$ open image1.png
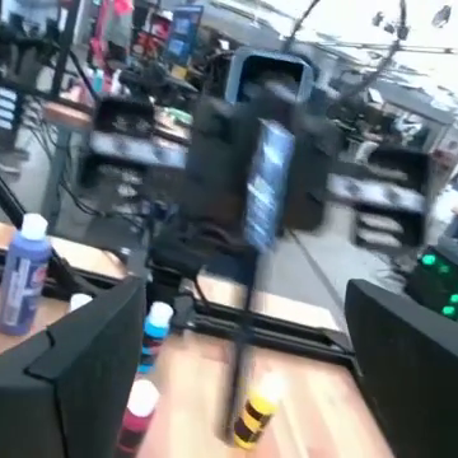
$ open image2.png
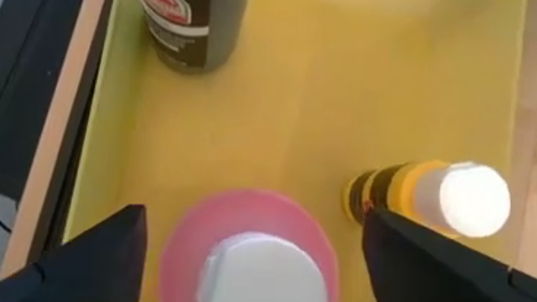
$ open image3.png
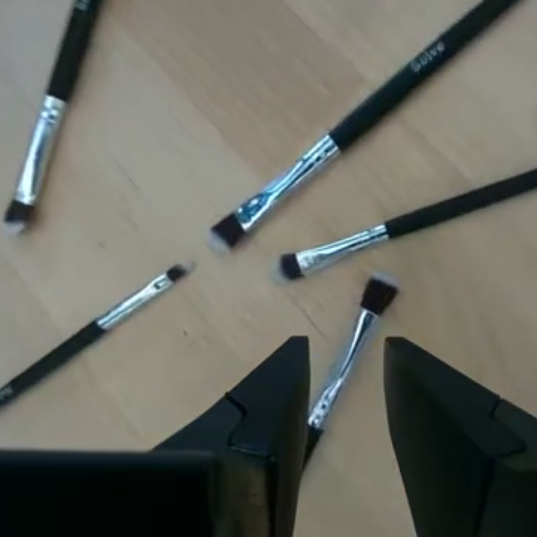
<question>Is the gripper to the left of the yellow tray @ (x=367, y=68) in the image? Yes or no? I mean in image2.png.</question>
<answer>yes</answer>
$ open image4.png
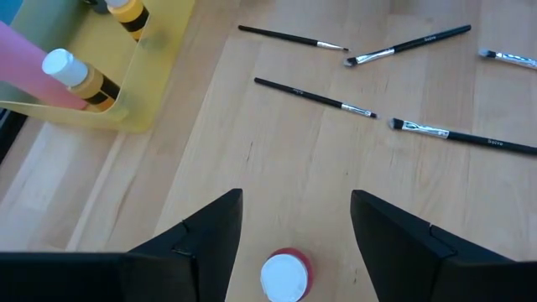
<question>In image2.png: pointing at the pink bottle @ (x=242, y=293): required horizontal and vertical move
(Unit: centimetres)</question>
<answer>left: 0.3 centimeters, down: 0.8 centimeters</answer>
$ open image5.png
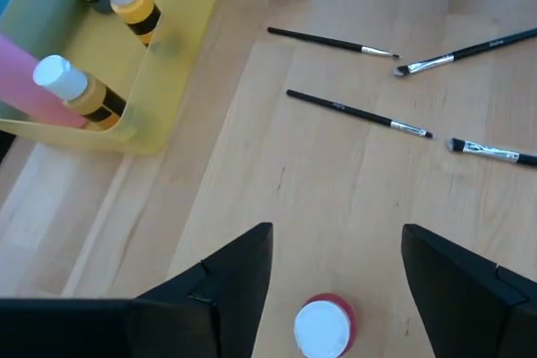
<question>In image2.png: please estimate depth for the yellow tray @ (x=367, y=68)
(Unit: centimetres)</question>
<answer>around 27.6 centimeters</answer>
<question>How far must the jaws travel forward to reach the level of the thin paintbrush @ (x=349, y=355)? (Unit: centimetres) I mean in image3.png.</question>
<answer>around 4.3 centimeters</answer>
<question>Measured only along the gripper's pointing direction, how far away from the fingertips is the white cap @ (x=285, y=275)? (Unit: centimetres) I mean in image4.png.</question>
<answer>around 2.5 centimeters</answer>
